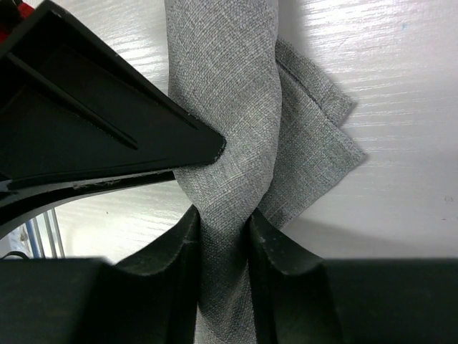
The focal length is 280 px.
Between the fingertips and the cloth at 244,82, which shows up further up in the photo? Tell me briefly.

In the photo, the cloth at 244,82 appears further up.

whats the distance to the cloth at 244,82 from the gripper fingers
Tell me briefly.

Estimated at 7.0 cm.

